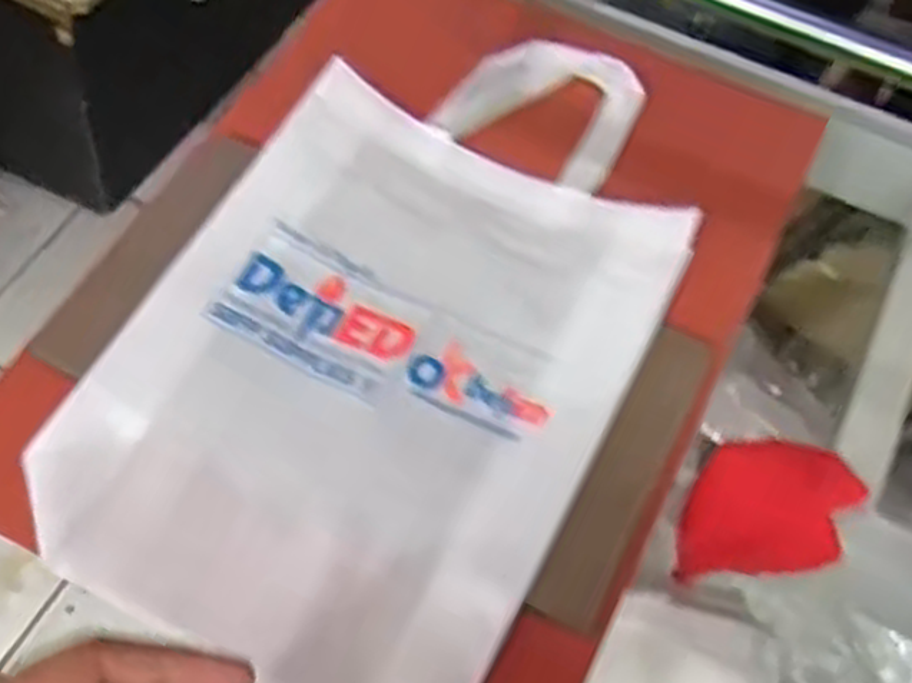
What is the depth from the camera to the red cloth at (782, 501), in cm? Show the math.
Edge pixels: (684, 503), (864, 502)
Real span parallel to the image plane ≈ 13.2 cm
Span in the image = √((864 − 684)² + (503 − 502)²) = 180 px
Focal length ≈ 1030 px
Depth = focal length × real span / span in the image = 1030 × 13.2 / 180 = 75.5 cm
